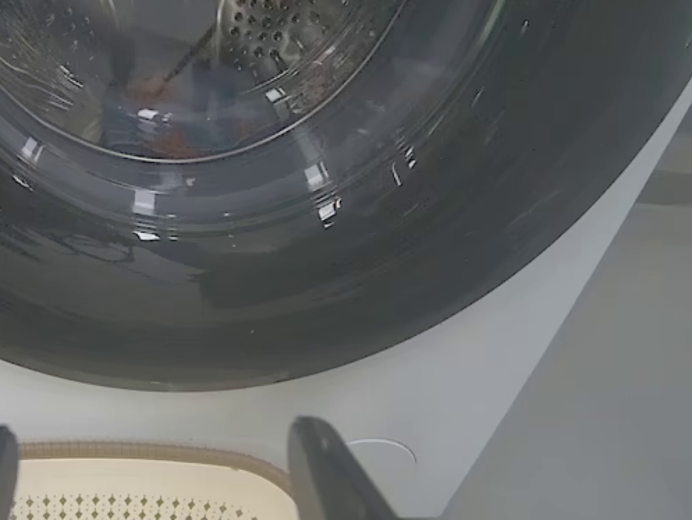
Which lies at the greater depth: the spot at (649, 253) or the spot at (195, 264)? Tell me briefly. That's the spot at (649, 253).
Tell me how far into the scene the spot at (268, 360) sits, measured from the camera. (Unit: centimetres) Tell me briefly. The camera is 40.9 centimeters from the spot at (268, 360).
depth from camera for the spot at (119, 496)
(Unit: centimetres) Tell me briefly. Depth: 47.0 centimeters.
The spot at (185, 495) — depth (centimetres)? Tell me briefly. Maybe 48.6 centimeters.
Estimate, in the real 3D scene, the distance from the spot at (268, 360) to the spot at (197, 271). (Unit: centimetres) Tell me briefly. 7.1 centimeters or so.
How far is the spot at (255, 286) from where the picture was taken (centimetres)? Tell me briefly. Roughly 39.5 centimeters.
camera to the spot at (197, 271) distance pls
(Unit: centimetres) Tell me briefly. That's 38.6 centimeters.
